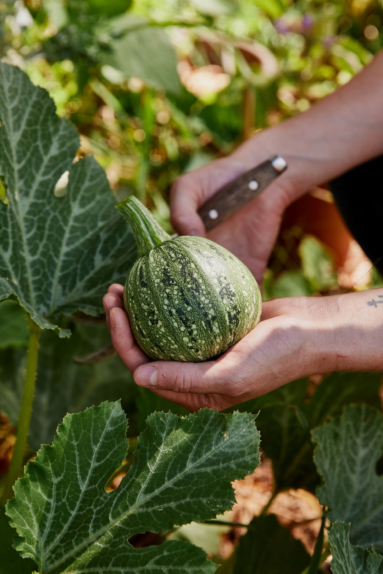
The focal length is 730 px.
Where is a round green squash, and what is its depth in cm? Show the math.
Location: (185, 292)
Opposite edges: (116, 206), (229, 346)
Apparent size = sqrt((229 - 116)^2 + (346 - 206)^2) = 180 px
Real size ≈ 11.4 cm
Depth = focal length * real size / apparent size = 730 * 11.4 / 180 = 46.2 cm
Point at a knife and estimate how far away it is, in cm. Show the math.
Location: (217, 216)
Opposite edges: (83, 364), (274, 155)
Apparent size = sqrt((274 - 83)^2 + (364 - 155)^2) = 283 px
Real size ≈ 21.9 cm
Depth = focal length * real size / apparent size = 730 * 21.9 / 283 = 56.5 cm
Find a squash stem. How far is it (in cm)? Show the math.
Location: (142, 225)
Opposite edges: (126, 199), (155, 246)
Apparent size = sqrt((155 - 126)^2 + (246 - 199)^2) = 55 px
Real size ≈ 3.8 cm
Depth = focal length * real size / apparent size = 730 * 3.8 / 55 = 50.4 cm
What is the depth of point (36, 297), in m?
0.52
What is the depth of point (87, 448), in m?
0.44
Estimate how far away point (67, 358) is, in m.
0.59
